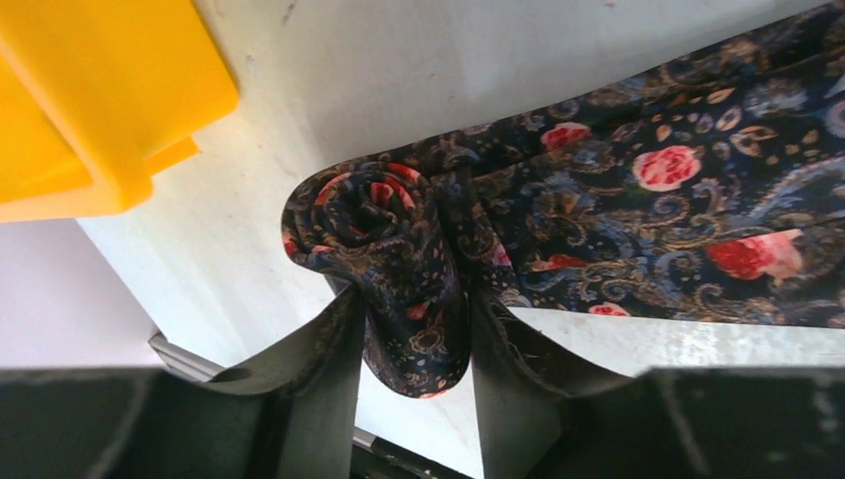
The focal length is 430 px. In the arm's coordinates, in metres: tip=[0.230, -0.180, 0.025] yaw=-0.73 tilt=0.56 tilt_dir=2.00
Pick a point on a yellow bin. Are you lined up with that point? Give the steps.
Yellow bin: at (116, 80)
Going straight down, the gripper lands at: (443, 261)
Offset right in the image ≈ -0.088 m
Offset up in the image ≈ 0.066 m
Image right, in the arm's axes = (cos(yaw), sin(yaw)) = (cos(-0.73), sin(-0.73)) = (0.745, -0.667)
Image up, in the arm's axes = (-sin(yaw), cos(yaw)) = (0.667, 0.745)
Move = offset right × image right + offset up × image up = -0.088 × (0.745, -0.667) + 0.066 × (0.667, 0.745) = (-0.022, 0.108) m
New position = tip + move = (0.230, -0.180) + (-0.022, 0.108) = (0.208, -0.072) m
Length of the move = √((-0.022)² + 0.108²) = 0.110 m
Lined up (within 0.02 m)? 0.110 ≥ 0.02, so no
